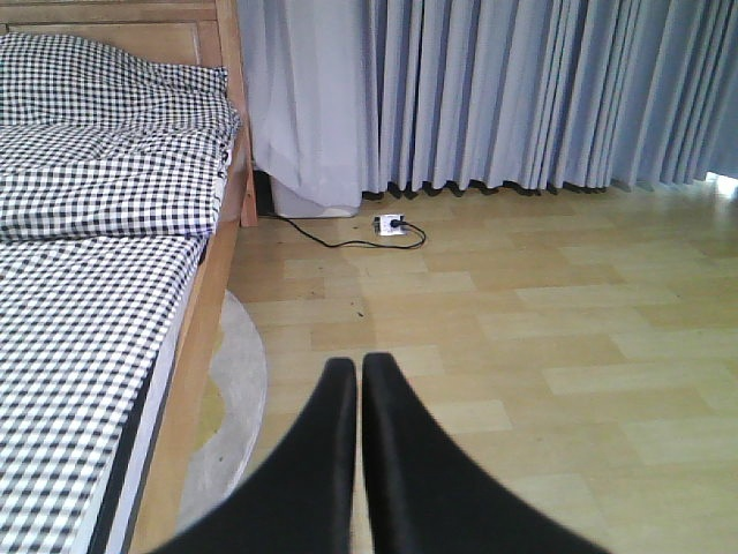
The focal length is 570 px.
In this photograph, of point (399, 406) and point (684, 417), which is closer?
point (399, 406)

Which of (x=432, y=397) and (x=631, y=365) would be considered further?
(x=631, y=365)

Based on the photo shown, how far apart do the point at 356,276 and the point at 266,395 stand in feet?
1.996

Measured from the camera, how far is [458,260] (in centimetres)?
202.8

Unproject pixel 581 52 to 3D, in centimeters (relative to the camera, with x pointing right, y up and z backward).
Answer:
(86.6, 77.4, -222.0)

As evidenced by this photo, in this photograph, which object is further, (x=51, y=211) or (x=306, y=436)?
(x=51, y=211)

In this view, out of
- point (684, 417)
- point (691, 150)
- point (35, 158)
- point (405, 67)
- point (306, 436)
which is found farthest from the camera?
point (691, 150)

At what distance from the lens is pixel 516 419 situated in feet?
4.525

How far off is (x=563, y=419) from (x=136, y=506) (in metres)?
1.022

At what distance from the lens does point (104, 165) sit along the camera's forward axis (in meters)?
1.179

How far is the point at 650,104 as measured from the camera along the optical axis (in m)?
2.344

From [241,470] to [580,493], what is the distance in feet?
2.341

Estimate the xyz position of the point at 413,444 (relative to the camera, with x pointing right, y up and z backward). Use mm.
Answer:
(8, -28, -83)

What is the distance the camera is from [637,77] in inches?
90.73

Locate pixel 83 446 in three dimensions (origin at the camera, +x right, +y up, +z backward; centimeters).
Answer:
(-32.1, -22.7, -67.8)

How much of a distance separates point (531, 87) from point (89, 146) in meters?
1.706

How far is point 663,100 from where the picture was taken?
7.715 ft

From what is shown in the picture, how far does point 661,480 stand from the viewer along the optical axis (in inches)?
48.49

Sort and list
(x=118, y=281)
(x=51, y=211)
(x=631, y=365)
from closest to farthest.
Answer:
1. (x=118, y=281)
2. (x=51, y=211)
3. (x=631, y=365)

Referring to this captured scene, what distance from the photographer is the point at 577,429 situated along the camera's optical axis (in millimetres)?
1354

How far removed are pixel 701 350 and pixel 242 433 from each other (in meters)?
1.264

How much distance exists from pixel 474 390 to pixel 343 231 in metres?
0.941

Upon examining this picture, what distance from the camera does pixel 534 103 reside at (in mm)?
2319
